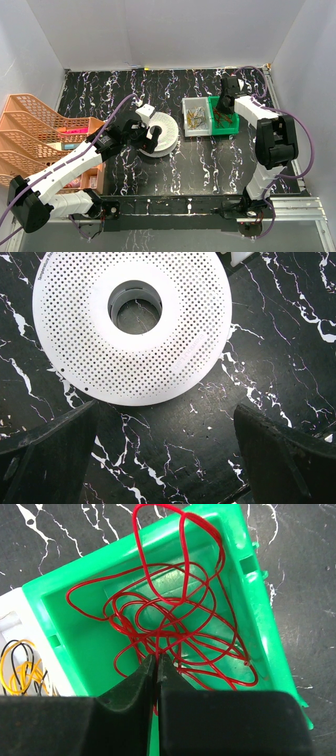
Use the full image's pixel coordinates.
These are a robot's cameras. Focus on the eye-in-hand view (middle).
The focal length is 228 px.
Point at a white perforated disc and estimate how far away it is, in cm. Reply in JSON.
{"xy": [81, 331], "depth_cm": 22.3}
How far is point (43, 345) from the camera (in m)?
0.221
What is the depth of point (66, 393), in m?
0.289
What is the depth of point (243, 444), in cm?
13.2
